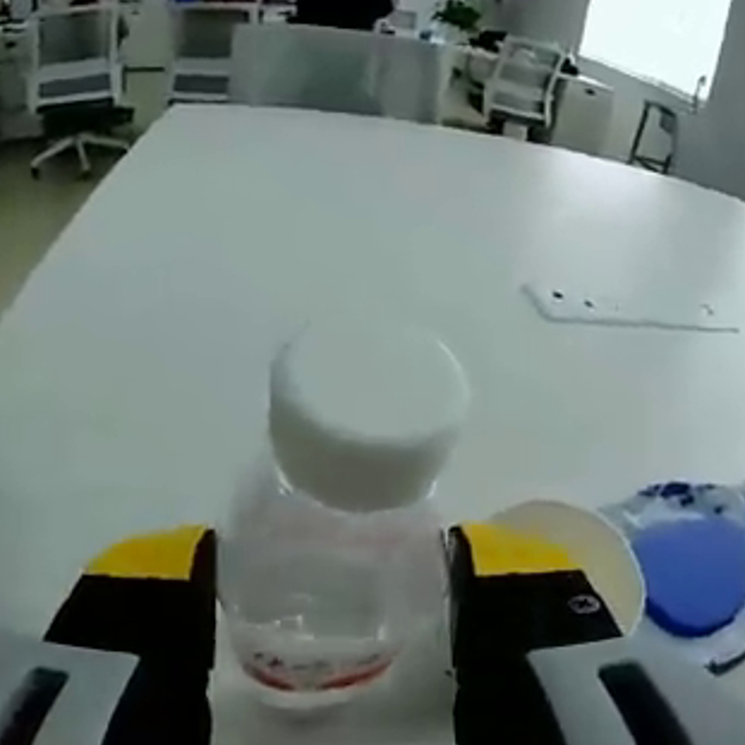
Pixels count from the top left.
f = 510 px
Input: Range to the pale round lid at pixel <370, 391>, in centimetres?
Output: 7.0
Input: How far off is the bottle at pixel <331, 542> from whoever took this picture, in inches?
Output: 3.1
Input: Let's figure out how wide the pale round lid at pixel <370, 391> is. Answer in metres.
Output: 0.027
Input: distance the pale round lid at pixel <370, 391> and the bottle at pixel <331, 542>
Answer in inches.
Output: 1.2
